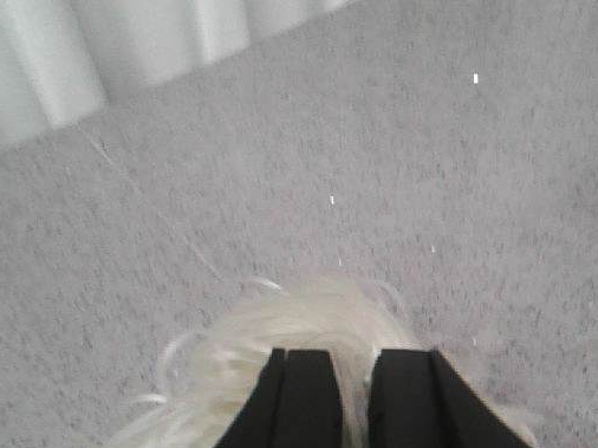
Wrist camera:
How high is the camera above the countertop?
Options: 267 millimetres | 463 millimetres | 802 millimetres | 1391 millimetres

267 millimetres

